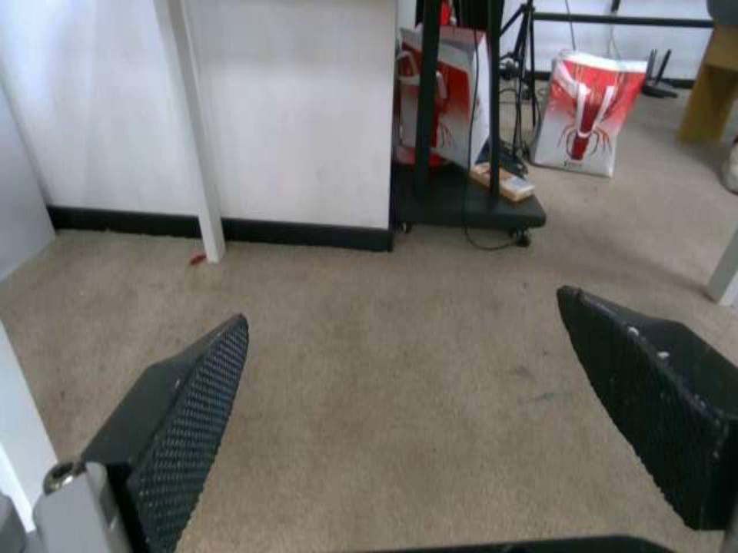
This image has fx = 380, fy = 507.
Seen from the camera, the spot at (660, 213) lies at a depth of 1214 mm.
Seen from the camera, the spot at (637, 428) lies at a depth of 84 mm.
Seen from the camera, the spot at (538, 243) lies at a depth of 1043 mm.
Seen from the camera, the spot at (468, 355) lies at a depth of 728 mm.
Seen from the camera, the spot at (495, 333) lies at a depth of 775 mm.
